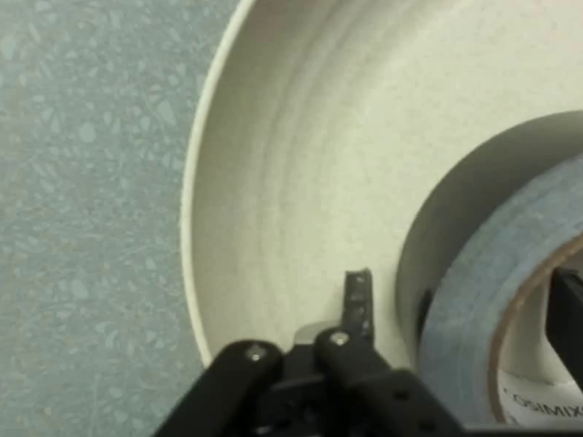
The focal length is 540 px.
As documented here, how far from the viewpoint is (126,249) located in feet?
0.614

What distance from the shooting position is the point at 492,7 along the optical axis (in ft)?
0.506

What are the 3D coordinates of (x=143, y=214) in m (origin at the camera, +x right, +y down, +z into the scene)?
(-0.048, -0.001, 0.183)

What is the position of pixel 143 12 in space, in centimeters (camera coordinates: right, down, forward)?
(-4.2, -6.0, 16.5)

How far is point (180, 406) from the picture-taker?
0.102 metres

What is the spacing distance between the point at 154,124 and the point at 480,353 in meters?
0.118

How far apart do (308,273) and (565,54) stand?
0.105m

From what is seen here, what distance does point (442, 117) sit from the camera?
0.164 m

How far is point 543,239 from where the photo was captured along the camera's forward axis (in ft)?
0.384

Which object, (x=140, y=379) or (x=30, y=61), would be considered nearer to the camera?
(x=30, y=61)

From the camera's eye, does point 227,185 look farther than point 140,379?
No

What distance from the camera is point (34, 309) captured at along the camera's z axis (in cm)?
19.6

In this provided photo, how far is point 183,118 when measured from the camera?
17.3cm

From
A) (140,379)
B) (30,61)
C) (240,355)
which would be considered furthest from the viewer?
(140,379)

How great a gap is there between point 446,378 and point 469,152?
2.86 inches

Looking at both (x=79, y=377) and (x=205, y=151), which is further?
(x=79, y=377)

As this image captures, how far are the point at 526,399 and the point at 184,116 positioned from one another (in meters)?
0.145

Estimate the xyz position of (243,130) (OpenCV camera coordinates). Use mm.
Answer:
(-13, -25, 157)

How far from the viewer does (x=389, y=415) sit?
0.088 metres

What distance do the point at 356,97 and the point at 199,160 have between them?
0.051m

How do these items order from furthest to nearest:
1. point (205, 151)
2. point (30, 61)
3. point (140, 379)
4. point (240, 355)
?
point (140, 379) > point (30, 61) > point (205, 151) > point (240, 355)

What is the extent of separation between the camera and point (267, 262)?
175 millimetres

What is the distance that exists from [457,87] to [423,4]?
0.085ft
